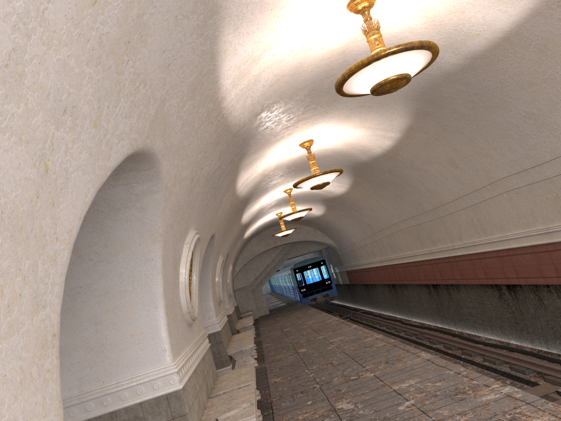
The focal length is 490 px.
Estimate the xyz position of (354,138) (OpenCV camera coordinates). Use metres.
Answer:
(1.46, -1.42, 9.74)

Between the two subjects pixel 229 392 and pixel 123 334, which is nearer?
pixel 123 334

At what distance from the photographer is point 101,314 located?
4753mm

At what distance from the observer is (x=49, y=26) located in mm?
1766

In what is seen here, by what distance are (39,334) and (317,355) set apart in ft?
27.1

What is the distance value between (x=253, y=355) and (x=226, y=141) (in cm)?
734

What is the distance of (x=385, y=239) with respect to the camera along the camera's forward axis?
16037mm

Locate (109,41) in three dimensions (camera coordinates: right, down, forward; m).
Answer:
(-0.79, -0.78, 2.27)

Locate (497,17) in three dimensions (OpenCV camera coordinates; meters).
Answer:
(2.28, -2.03, 5.17)

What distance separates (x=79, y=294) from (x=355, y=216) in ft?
43.1

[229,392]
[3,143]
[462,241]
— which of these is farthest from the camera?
[462,241]

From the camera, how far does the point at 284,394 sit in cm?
744

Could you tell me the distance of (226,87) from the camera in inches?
181

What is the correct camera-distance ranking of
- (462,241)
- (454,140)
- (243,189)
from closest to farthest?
1. (454,140)
2. (243,189)
3. (462,241)

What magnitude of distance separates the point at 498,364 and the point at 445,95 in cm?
517

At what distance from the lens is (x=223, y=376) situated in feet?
24.9

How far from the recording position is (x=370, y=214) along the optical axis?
1556 cm

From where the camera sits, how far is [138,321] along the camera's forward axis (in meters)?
4.79

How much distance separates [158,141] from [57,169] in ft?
5.03

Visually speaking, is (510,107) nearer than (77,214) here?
No

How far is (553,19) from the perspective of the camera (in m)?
4.93

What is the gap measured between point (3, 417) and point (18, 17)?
4.31 ft
